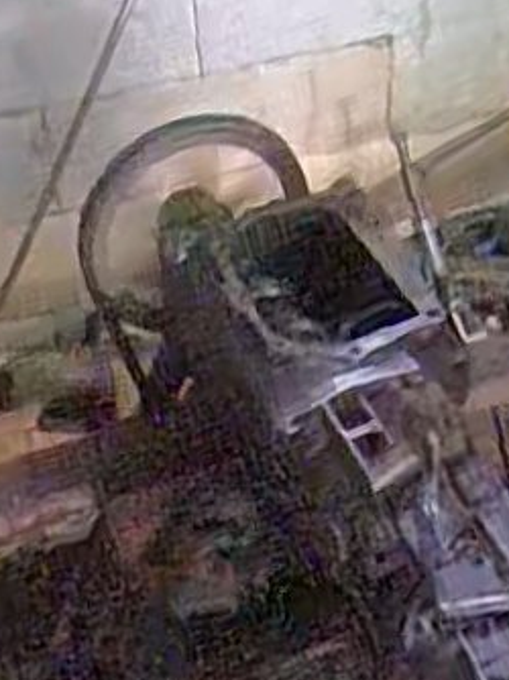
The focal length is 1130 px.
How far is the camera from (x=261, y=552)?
2.905ft

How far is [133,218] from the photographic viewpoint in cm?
103.4

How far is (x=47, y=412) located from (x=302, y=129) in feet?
2.037

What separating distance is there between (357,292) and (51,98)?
0.902 meters

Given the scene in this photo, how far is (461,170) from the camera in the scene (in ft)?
6.634

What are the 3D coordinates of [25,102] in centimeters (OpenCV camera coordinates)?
(-33.7, -35.1, 168.0)

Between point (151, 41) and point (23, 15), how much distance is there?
0.185 metres

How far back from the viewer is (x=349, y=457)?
0.818 meters

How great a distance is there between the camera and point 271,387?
882 mm

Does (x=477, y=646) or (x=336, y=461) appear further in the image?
(x=336, y=461)

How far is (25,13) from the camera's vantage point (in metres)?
1.593

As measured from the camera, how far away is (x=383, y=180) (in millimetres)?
2008

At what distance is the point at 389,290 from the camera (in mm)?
918

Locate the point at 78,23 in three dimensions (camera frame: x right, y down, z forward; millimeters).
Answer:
(-250, -452, 1616)

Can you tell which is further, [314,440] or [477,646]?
[314,440]

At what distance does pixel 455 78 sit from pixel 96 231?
102.0 cm

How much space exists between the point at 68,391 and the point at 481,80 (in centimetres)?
87.2

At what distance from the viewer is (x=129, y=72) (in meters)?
1.683

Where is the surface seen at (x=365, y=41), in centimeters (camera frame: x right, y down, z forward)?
(17.5, -47.1, 176.9)

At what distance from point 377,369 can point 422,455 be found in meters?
0.078
